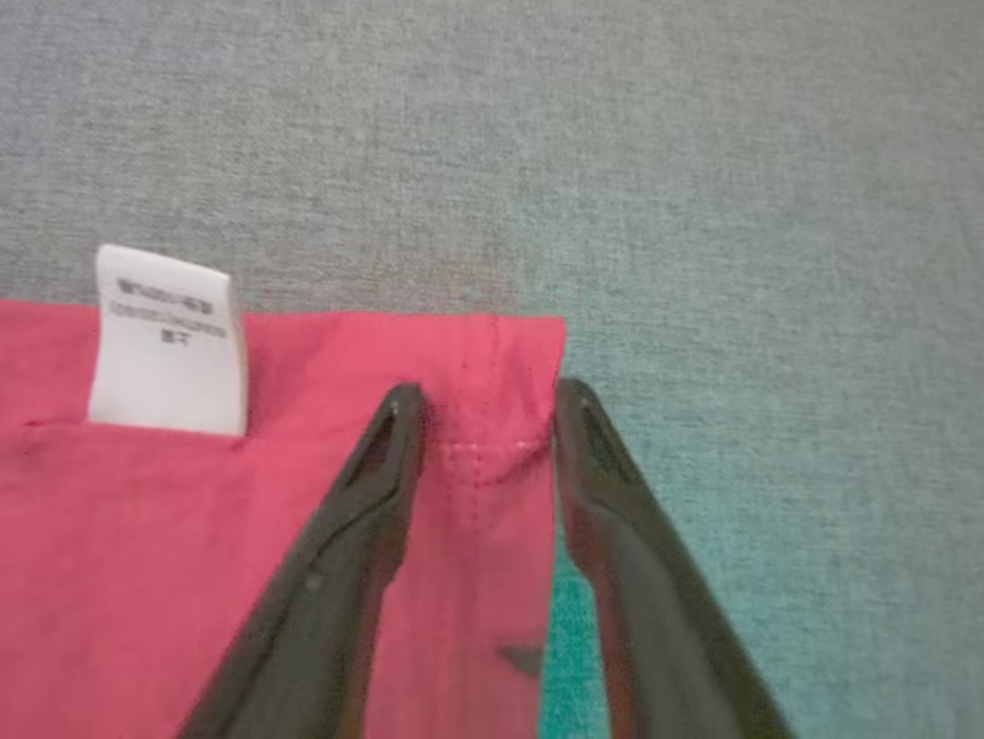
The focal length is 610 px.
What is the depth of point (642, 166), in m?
0.156
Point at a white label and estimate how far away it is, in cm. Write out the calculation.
Pixel: (166, 339)
Edge pixels: (99, 336), (244, 344)
Size in the image = sqrt((244 - 99)^2 + (344 - 336)^2) = 145 px
Real size ≈ 2.6 cm
Distance = focal length * real size / size in the image = 610 * 2.6 / 145 = 10.9 cm
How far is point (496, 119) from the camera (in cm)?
15.6
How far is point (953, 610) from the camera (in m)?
0.132
